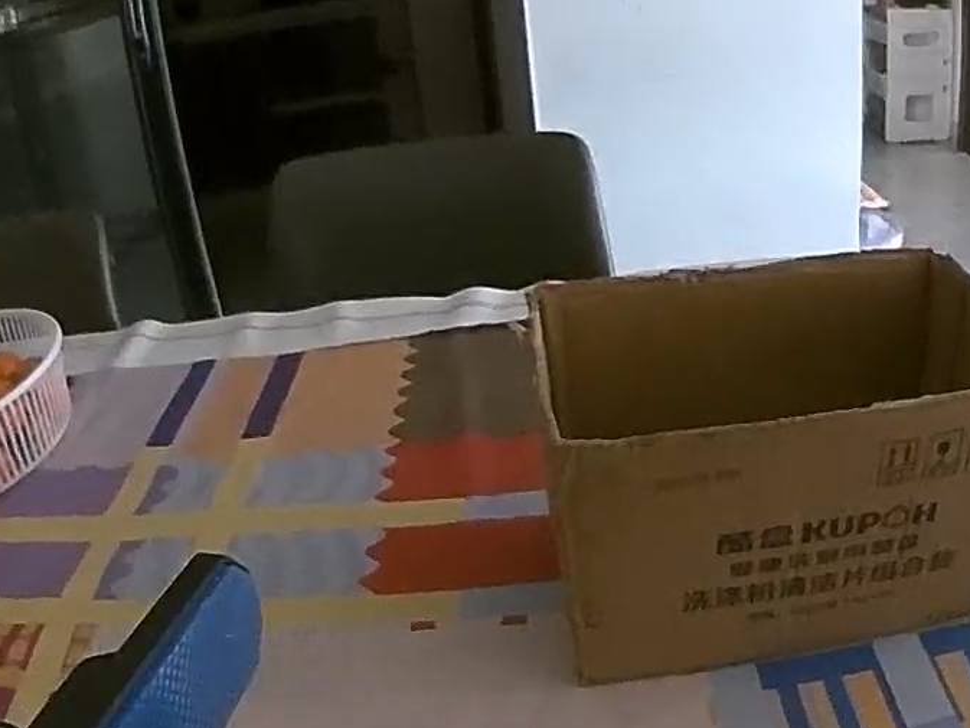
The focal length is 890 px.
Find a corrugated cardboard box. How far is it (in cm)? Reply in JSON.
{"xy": [797, 463], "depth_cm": 35.0}
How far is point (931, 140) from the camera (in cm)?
366.9
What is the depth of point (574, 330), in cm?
47.2
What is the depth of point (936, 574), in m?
0.394
